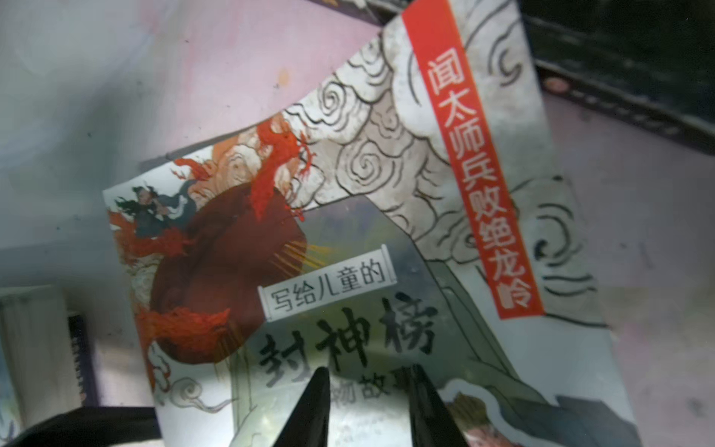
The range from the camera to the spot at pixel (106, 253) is 15.6 cm.
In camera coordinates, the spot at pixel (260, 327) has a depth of 10.6 cm.
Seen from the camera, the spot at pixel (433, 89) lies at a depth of 8.0 cm.
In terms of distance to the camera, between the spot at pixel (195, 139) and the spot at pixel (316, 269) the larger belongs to the spot at pixel (195, 139).
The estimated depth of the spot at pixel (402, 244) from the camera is 9.0 cm.
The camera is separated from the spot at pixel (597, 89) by 6.7 cm.
